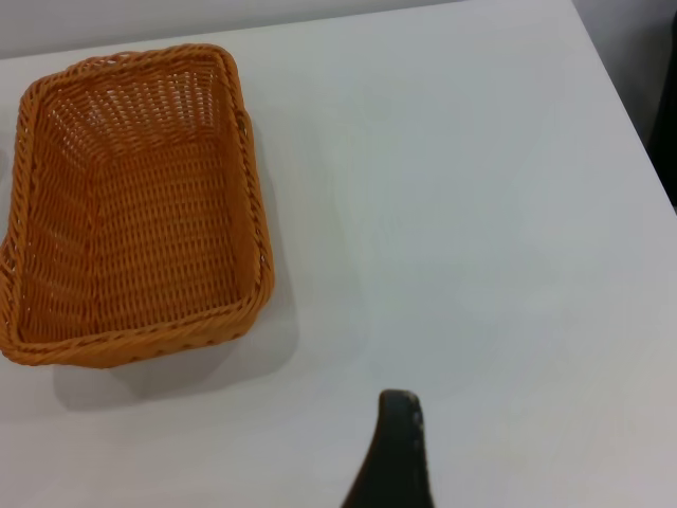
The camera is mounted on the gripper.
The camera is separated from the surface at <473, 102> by 65.2 centimeters.
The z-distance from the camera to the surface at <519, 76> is 66.5 centimeters.
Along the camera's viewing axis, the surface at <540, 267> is 54.4 centimeters out.
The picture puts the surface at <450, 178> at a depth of 60.3 centimeters.
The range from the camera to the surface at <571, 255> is 54.7 centimeters.
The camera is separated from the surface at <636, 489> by 44.4 centimeters.
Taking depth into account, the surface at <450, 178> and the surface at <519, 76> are 15.2 centimeters apart.
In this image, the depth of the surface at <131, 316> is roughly 54.3 centimeters.
